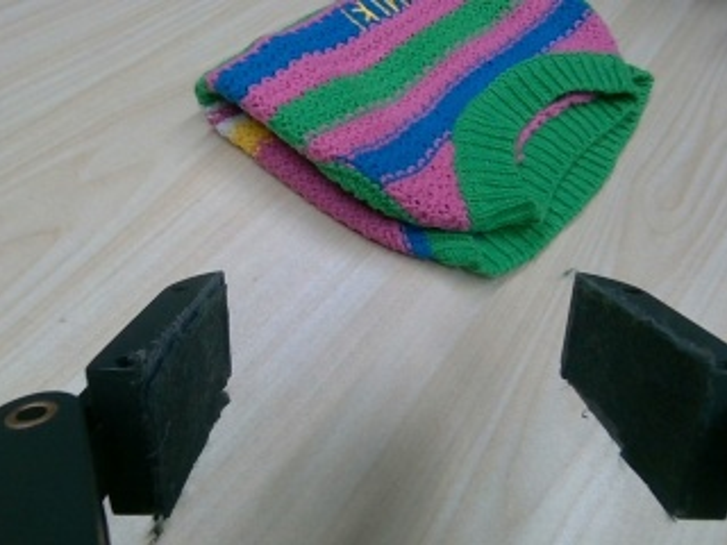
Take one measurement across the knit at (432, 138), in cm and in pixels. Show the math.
Actual size ≈ 16.5 cm
Edges: (226, 138), (630, 138)
Size in pixels = 630 - 226 = 404 px
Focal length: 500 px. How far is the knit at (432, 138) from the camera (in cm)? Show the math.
Distance from the camera = focal length × actual size / size in pixels = 500 × 16.5 / 404 = 20.4 cm
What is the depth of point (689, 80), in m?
0.234
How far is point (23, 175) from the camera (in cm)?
18.2
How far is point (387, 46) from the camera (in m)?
0.200
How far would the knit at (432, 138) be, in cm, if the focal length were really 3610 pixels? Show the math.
Distance from the camera = focal length × actual size / size in pixels = 3610 × 16.5 / 404 = 147.4 cm
